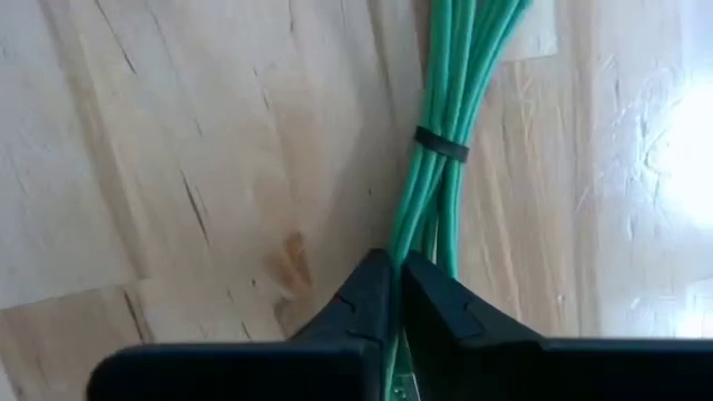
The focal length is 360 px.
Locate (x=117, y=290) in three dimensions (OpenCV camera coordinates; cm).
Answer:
(-6.1, 2.2, 8.9)

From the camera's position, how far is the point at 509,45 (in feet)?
0.32

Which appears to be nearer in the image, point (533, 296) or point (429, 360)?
point (429, 360)

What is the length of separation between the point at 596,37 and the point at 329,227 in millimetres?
93

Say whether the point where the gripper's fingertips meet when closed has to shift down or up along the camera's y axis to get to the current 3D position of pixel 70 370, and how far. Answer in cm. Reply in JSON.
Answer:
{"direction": "down", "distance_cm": 2.4}

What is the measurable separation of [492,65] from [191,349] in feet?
0.30

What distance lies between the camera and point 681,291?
0.13 m

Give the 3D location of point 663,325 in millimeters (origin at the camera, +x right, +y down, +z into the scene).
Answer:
(109, 46, 130)

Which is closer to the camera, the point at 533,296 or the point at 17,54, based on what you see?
the point at 17,54

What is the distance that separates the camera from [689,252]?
0.13 metres

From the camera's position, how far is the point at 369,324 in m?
0.06

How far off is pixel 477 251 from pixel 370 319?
0.180 feet

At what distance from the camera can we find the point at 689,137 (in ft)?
0.38

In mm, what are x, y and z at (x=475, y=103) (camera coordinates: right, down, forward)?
(29, -25, 93)

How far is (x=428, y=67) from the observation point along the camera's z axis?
0.302 ft

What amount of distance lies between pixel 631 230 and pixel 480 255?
0.06 meters

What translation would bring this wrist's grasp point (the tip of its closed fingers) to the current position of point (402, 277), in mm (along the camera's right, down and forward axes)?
(-1, 1, -17)

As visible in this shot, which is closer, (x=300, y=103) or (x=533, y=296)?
(x=300, y=103)

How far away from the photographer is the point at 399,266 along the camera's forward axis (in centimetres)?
9.5

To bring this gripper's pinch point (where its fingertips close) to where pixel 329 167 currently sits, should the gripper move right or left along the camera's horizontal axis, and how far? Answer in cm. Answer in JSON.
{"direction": "left", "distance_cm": 1.9}

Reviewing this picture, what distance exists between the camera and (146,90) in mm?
82

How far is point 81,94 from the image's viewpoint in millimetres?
79

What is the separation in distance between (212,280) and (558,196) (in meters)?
0.10

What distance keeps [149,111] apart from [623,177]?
5.37 inches

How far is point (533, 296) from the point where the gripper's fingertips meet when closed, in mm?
46
